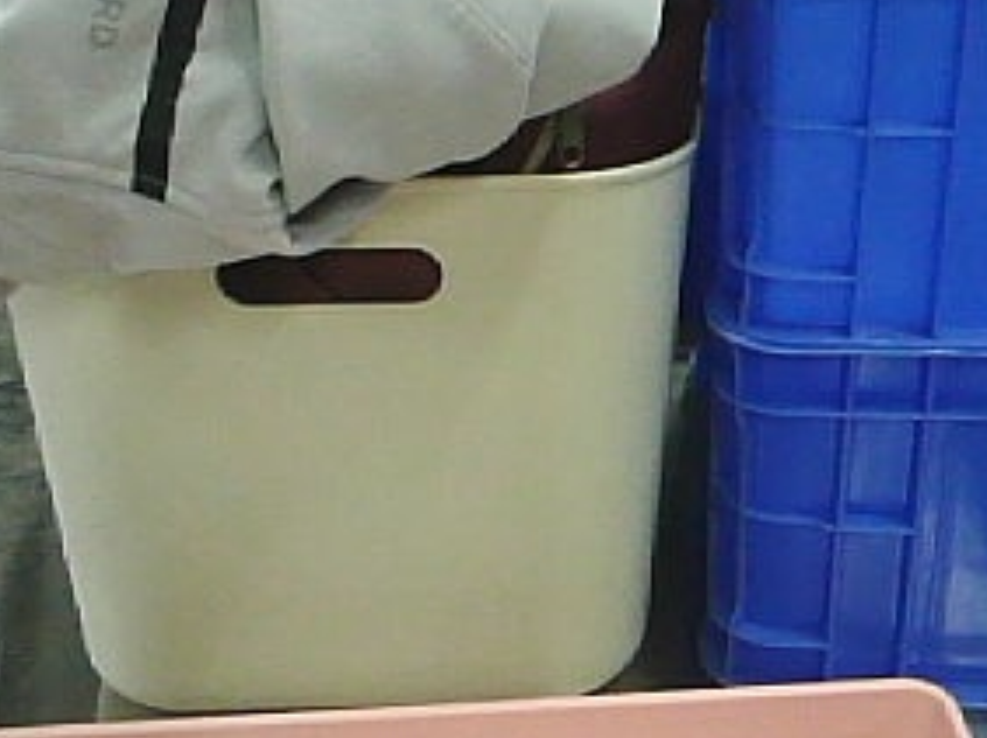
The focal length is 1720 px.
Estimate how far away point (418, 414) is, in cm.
61.9
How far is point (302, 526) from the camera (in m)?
0.639
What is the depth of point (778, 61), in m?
0.581
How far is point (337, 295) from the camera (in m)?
0.603
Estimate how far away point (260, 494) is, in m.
0.631
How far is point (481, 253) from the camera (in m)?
0.590
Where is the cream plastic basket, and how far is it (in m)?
(414, 449), 0.627 m
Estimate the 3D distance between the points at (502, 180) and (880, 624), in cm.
23.7
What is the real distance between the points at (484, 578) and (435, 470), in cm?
5.0
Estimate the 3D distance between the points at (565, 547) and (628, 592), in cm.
4.1
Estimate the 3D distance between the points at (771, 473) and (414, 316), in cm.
15.0
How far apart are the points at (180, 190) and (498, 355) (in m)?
0.158
